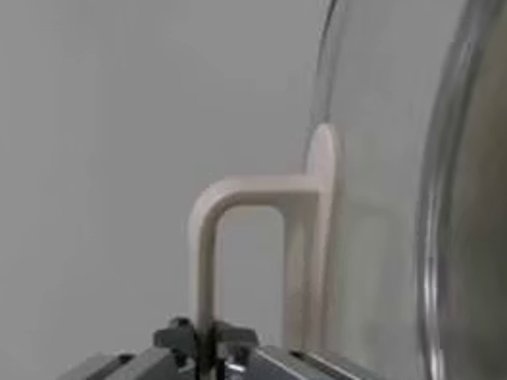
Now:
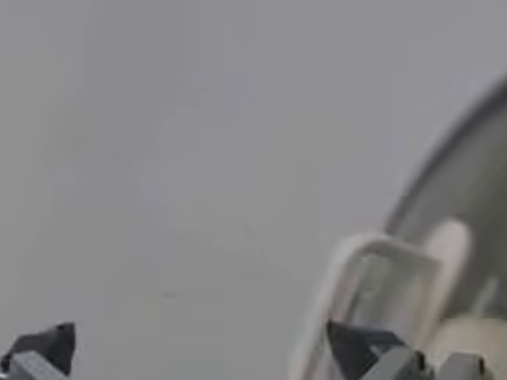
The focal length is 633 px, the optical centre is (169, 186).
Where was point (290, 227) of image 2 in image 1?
[356, 66]
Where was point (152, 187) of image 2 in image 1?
[200, 52]
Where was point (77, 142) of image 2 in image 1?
[111, 21]
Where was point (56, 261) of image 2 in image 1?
[116, 151]
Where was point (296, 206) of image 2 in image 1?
[358, 41]
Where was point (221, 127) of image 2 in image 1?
out of view
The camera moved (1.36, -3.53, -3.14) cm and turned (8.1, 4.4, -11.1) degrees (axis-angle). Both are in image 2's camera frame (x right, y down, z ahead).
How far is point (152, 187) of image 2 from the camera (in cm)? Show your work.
Match in image 1: (200, 52)
Lens distortion: small
Without the rotation = (200, 52) rotated by (-8.1, -4.4, 11.1) degrees = (168, 147)
Disparity in y = 147 - 187 = -40 px
Pixels from centre = 147 - 186 = -39 px
Depth = (focal length * move down - pixels from centre * move ahead) / disparity = (633 * (-3.53) - (-39) * (-3.14)) / (-40) = (-2234.49 - 122.46) / (-40) = -2356.95 / (-40) = 58.9 cm
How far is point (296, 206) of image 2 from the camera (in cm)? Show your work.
Match in image 1: (358, 41)
Lens distortion: small
Without the rotation = (358, 41) rotated by (-8.1, -4.4, 11.1) degrees = (318, 167)
Disparity in y = 167 - 206 = -39 px
Pixels from centre = 167 - 186 = -19 px
Depth = (focal length * move down - pixels from centre * move ahead) / disparity = (633 * (-3.53) - (-19) * (-3.14)) / (-39) = (-2234.49 - 59.66) / (-39) = -2294.15 / (-39) = 58.8 cm
